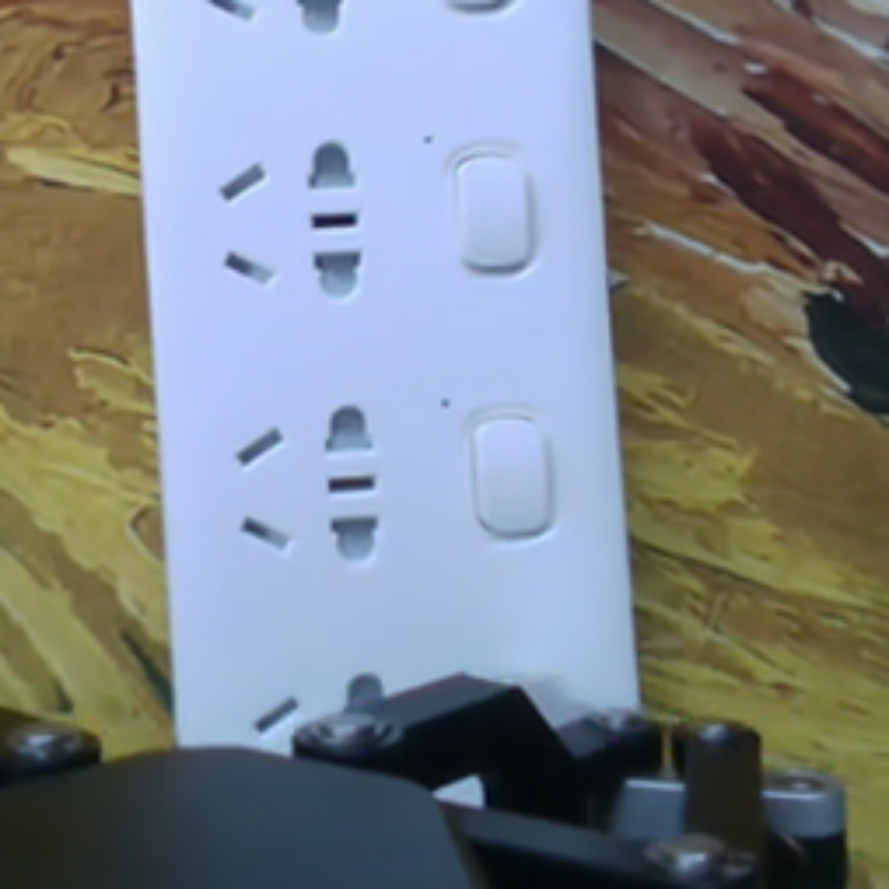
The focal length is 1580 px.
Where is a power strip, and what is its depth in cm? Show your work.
Location: (358, 243)
Edge pixels: (146, 259), (603, 227)
Size in pixels = sqrt((603 - 146)^2 + (259 - 227)^2) = 458 px
Physical size: about 7.3 cm
Depth = focal length * physical size / size in pixels = 1580 * 7.3 / 458 = 25.2 cm
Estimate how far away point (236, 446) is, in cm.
25.0
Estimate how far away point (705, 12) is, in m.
0.279
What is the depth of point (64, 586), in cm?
27.4
